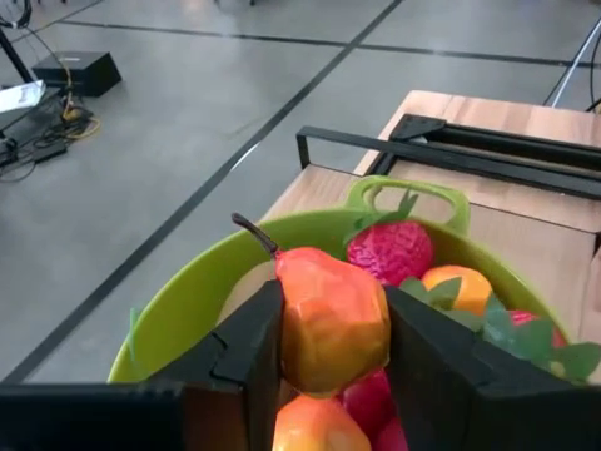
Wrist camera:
- Is the orange fruit at (467,286) nearer the camera than the bowl at (180,316) is?
- Yes.
- Estimate, in the real 3D scene, the distance from the orange fruit at (467,286) to the bowl at (180,316).
- 117 mm.
- How far into the scene is the spot at pixel (282,365), counting from the camera?
- 93 mm.
- Calculate the distance from the spot at pixel (329,34) to the spot at pixel (193,87).
- 1151 mm.
- Given 2000 mm, is the spot at pixel (193,87) nearer the camera than that?
- No.
- Find the depth of the spot at pixel (541,248).
- 241 mm.
- Along the camera's depth axis, how much farther is the spot at pixel (218,84) than the spot at pixel (220,367)?
- 2746 mm.
